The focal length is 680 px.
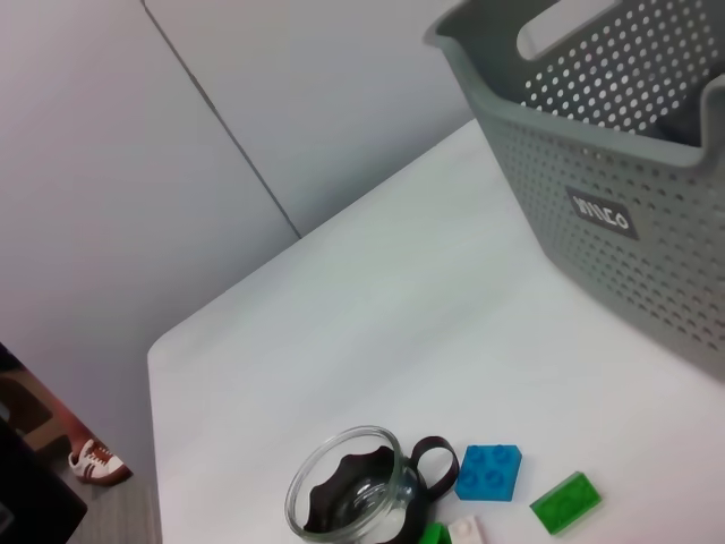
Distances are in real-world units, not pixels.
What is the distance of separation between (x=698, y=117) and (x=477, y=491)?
315 mm

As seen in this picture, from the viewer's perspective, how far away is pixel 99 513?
6.473 feet

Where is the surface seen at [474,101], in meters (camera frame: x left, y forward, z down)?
(-0.063, 0.416, -0.105)

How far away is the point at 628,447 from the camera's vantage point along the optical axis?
14.32 inches

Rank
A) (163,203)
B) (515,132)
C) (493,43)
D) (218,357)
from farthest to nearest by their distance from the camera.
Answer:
(163,203) → (218,357) → (493,43) → (515,132)

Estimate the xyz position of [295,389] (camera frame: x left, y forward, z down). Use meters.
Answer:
(0.062, 0.574, 0.095)

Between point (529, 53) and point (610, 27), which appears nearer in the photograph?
point (610, 27)

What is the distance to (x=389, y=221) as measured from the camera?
738mm

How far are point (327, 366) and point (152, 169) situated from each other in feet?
1.21

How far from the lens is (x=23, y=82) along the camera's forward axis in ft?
2.38

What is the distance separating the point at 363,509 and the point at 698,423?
19.0 cm

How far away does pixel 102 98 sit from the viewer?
2.477 ft

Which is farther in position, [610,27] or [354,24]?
[354,24]

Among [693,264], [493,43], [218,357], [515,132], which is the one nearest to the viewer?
[693,264]

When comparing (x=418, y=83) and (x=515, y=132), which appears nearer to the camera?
(x=515, y=132)

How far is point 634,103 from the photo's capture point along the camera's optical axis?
1.765 feet

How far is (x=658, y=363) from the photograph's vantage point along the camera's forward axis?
397mm

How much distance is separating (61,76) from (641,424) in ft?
2.18

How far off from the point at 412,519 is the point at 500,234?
300mm

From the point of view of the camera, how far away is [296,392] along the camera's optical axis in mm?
571

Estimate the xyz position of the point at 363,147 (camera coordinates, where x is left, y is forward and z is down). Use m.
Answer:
(0.008, 0.863, -0.161)

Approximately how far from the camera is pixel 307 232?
0.89 meters

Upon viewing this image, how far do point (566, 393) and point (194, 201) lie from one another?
553 millimetres
